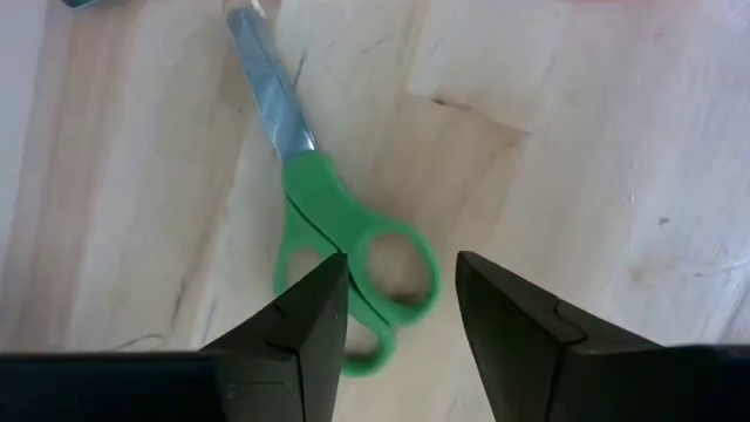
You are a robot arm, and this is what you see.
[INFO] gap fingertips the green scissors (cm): 3
